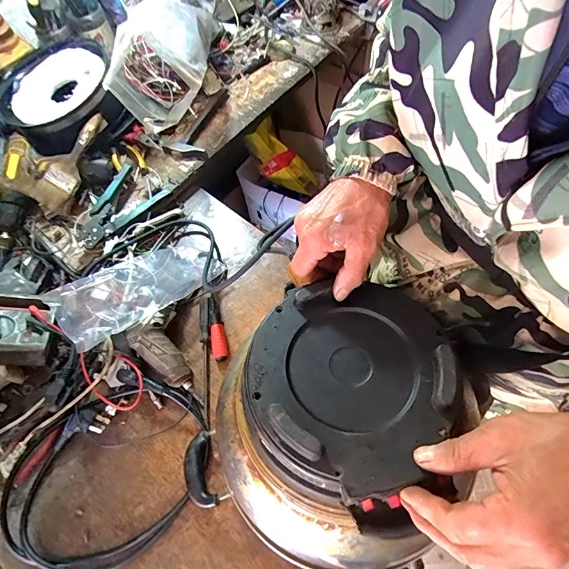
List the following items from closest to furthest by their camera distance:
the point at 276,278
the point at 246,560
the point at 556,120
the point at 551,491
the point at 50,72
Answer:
the point at 556,120
the point at 551,491
the point at 246,560
the point at 276,278
the point at 50,72

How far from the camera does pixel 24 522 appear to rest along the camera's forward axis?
480mm

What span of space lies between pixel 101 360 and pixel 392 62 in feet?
1.850

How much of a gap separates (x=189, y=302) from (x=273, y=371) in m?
0.329

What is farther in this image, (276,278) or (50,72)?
(50,72)

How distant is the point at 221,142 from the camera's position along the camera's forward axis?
758 millimetres

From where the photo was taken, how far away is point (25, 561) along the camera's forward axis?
1.519ft

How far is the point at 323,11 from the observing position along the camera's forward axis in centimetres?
88.4

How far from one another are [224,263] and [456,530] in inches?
20.20

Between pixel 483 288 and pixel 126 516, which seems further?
pixel 126 516

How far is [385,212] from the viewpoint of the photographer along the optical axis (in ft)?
1.103

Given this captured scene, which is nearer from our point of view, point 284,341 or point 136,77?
point 284,341

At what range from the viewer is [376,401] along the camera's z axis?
313mm

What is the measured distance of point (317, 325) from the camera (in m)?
0.358

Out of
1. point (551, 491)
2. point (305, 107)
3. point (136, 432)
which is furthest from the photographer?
point (305, 107)

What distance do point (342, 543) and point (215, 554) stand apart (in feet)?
0.679

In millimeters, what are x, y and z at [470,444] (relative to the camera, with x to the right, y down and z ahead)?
(133, 114, 255)

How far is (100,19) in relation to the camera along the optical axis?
96.9 cm

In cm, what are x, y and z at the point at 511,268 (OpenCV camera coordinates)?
(16.6, -1.1, 26.1)

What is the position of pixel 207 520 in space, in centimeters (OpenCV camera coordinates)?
(-10.0, 30.6, 46.5)

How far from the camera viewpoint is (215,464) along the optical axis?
499 millimetres

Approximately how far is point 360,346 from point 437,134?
0.193 meters

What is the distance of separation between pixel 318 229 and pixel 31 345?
0.489 m
